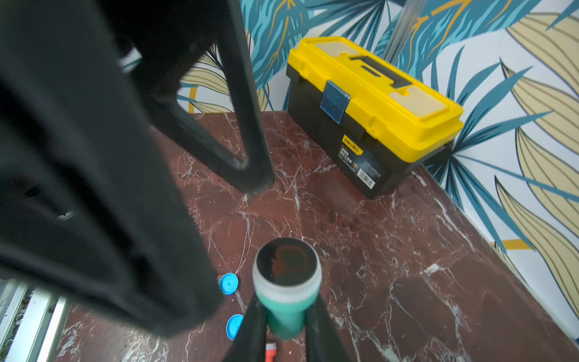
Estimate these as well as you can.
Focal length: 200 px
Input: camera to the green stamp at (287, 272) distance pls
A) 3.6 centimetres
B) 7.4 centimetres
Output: B)
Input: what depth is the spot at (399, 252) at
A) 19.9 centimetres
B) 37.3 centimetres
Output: B)
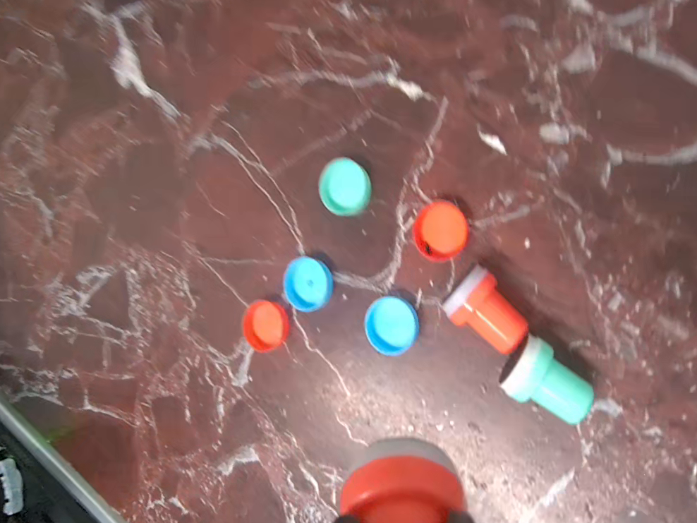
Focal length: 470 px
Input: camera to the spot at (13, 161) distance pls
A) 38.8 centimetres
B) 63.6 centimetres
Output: A)
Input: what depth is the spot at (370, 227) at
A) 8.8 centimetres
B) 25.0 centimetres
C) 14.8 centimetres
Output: B)
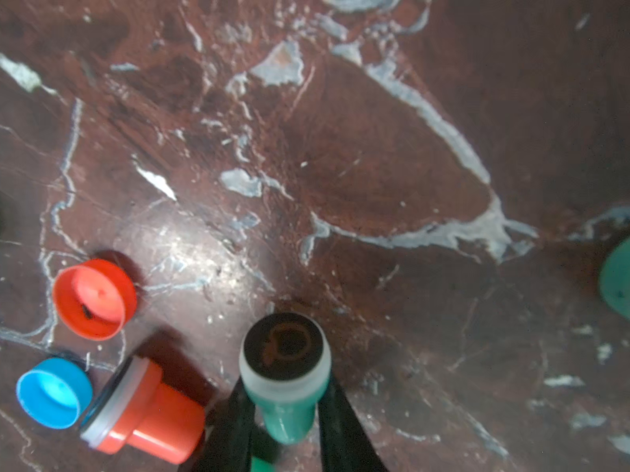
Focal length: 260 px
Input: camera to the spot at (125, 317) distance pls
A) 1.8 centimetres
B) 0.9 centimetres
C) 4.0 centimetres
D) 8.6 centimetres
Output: D)
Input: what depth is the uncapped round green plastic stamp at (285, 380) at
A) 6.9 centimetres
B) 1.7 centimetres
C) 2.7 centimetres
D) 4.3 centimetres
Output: A)
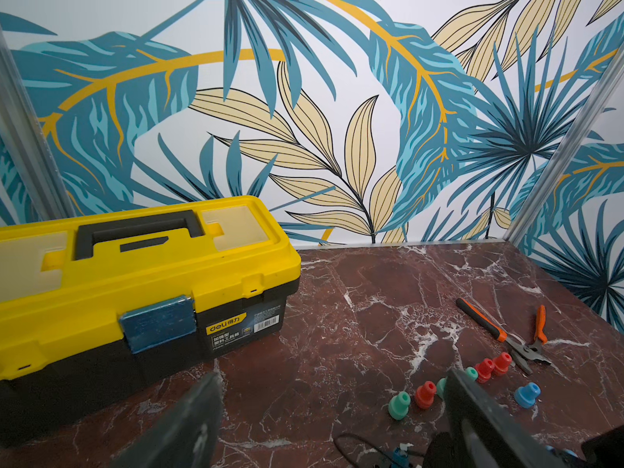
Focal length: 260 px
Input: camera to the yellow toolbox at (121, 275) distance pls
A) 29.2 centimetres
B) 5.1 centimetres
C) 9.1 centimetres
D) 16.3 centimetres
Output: A)
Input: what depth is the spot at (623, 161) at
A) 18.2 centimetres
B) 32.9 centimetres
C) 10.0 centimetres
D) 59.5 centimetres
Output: D)
